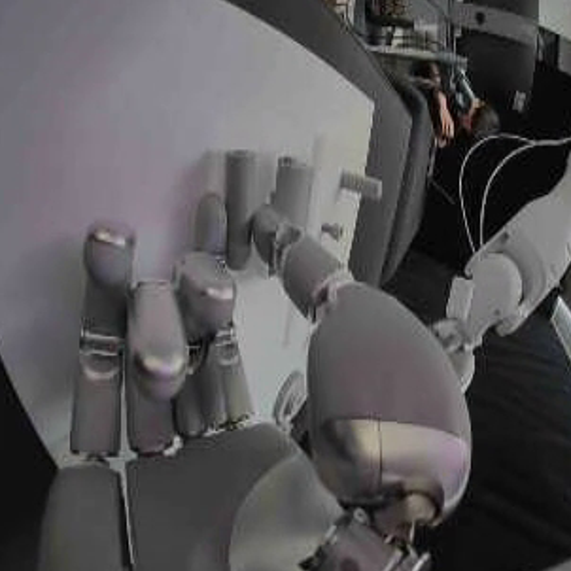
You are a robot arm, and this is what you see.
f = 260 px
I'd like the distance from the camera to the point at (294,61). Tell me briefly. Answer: It's 0.156 meters away.
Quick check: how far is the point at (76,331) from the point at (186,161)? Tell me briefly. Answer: That's roughly 0.085 meters.
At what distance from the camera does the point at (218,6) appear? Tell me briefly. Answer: Close to 0.098 meters.
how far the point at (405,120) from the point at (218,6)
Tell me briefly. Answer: 0.560 meters
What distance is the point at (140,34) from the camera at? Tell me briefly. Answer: Looks like 0.075 meters.
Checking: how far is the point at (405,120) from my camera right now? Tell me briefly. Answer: The depth is 0.518 meters.
